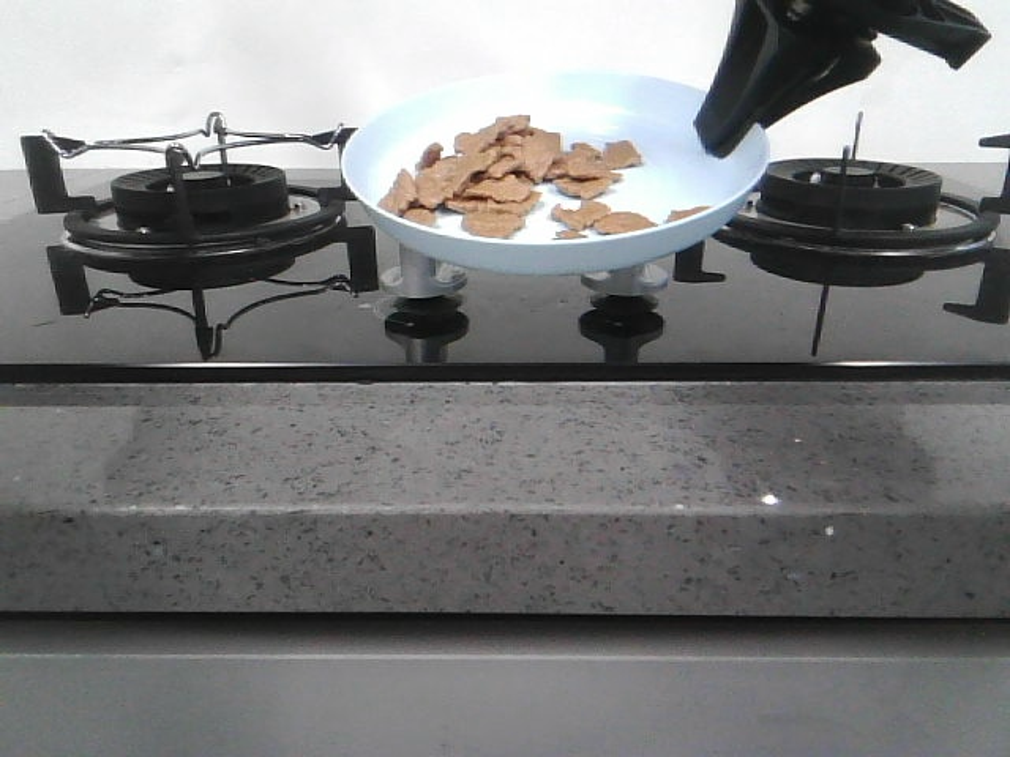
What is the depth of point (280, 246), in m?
0.475
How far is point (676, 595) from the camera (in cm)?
24.5
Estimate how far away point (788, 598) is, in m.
0.244
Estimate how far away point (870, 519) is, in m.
0.231
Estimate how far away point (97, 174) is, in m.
0.800
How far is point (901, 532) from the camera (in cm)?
23.3
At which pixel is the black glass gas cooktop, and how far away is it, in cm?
(848, 267), 44.8 cm
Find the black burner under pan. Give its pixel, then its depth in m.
(251, 191), 0.493 m
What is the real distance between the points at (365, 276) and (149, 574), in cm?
35.4
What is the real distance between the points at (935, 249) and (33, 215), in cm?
83.6
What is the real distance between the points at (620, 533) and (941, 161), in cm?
72.3
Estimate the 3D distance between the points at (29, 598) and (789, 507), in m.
0.241
